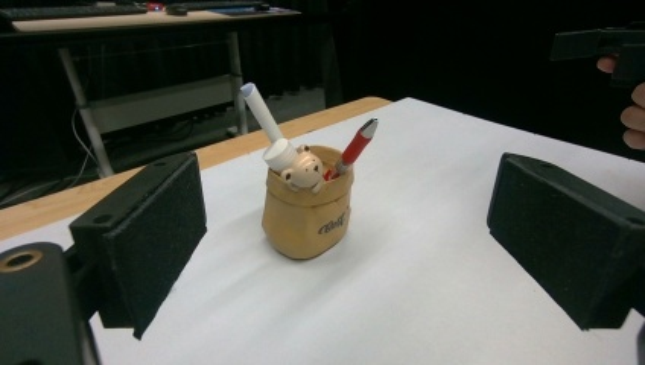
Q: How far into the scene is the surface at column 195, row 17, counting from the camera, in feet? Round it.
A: 4 feet
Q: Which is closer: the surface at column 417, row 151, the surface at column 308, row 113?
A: the surface at column 417, row 151
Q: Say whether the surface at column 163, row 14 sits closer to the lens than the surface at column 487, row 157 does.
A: no
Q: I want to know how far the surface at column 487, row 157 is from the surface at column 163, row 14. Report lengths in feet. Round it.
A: 4 feet
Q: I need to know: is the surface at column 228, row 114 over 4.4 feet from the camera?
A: yes
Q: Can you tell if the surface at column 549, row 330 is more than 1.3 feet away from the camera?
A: no
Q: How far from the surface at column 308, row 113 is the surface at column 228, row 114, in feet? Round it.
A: 2 feet
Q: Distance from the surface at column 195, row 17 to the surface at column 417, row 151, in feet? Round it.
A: 4 feet
